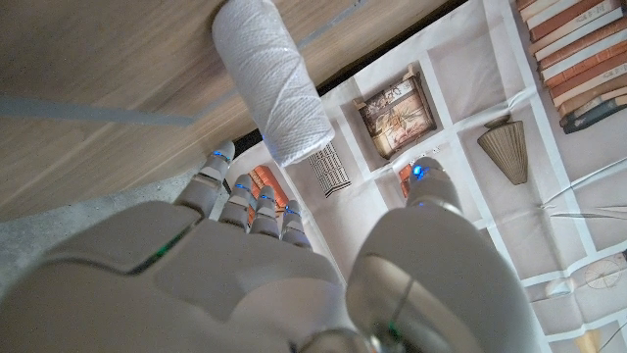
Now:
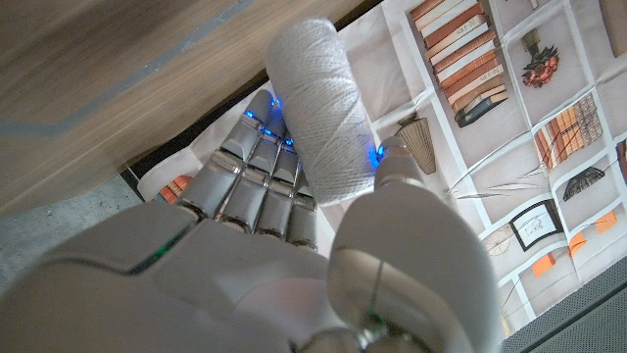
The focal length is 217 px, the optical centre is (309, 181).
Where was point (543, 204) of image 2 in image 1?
out of view
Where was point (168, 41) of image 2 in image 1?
hidden
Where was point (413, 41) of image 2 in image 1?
[516, 33]
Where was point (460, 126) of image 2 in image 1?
[567, 131]
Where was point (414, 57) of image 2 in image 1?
[515, 51]
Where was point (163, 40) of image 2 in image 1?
hidden
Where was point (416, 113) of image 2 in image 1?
[510, 115]
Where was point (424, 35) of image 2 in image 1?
[531, 26]
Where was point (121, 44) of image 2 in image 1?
hidden
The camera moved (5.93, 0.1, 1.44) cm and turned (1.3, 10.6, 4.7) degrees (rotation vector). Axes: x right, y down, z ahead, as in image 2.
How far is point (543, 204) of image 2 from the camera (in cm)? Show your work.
Match in image 1: out of view, so can't triangulate
Estimated depth ≈ 53.2 cm
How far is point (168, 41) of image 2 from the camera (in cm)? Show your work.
Match in image 1: hidden, so can't triangulate
Estimated depth ≈ 20.7 cm
